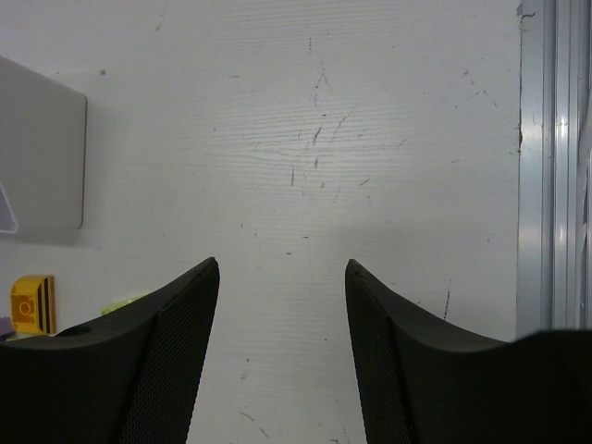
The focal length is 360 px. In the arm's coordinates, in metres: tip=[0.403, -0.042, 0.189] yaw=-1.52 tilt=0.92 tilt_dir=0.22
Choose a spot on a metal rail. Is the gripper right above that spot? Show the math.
Metal rail: pixel (555, 166)
Where the gripper would land: (332, 248)
Offset right in the image ≈ 0.179 m
Offset up in the image ≈ 0.067 m
Image right, in the arm's axes = (cos(yaw), sin(yaw)) = (cos(-1.52), sin(-1.52)) = (0.051, -0.999)
Image up, in the arm's axes = (-sin(yaw), cos(yaw)) = (0.999, 0.051)
Move = offset right × image right + offset up × image up = 0.179 × (0.051, -0.999) + 0.067 × (0.999, 0.051) = (0.076, -0.175) m
New position = tip + move = (0.403, -0.042) + (0.076, -0.175) = (0.479, -0.217) m
Length of the move = √(0.076² + (-0.175)²) = 0.191 m
Lined up (within 0.02 m)? 0.191 ≥ 0.02, so no
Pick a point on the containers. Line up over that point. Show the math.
Containers: pixel (42, 157)
Where the gripper would land: (332, 248)
Offset right in the image ≈ -0.259 m
Offset up in the image ≈ 0.081 m
Image right, in the arm's axes = (cos(yaw), sin(yaw)) = (cos(-1.52), sin(-1.52)) = (0.051, -0.999)
Image up, in the arm's axes = (-sin(yaw), cos(yaw)) = (0.999, 0.051)
Move = offset right × image right + offset up × image up = -0.259 × (0.051, -0.999) + 0.081 × (0.999, 0.051) = (0.068, 0.263) m
New position = tip + move = (0.403, -0.042) + (0.068, 0.263) = (0.471, 0.221) m
Length of the move = √(0.068² + 0.263²) = 0.272 m
Lined up already (within 0.02 m)? 0.272 ≥ 0.02, so no
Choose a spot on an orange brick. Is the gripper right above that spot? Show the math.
Orange brick: pixel (32, 303)
Where the gripper would land: (332, 248)
Offset right in the image ≈ -0.305 m
Offset up in the image ≈ -0.061 m
Image right, in the arm's axes = (cos(yaw), sin(yaw)) = (cos(-1.52), sin(-1.52)) = (0.051, -0.999)
Image up, in the arm's axes = (-sin(yaw), cos(yaw)) = (0.999, 0.051)
Move = offset right × image right + offset up × image up = -0.305 × (0.051, -0.999) + (-0.061) × (0.999, 0.051) = (-0.076, 0.302) m
New position = tip + move = (0.403, -0.042) + (-0.076, 0.302) = (0.327, 0.260) m
Length of the move = √((-0.076)² + 0.302²) = 0.311 m
Lined up (within 0.02 m)? 0.311 ≥ 0.02, so no
